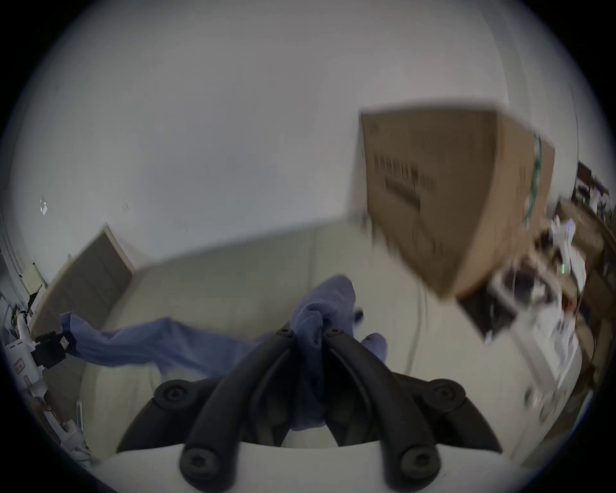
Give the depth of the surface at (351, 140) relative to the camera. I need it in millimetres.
680 mm
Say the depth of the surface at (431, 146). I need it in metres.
0.319 m
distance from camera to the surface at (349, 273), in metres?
0.540 m
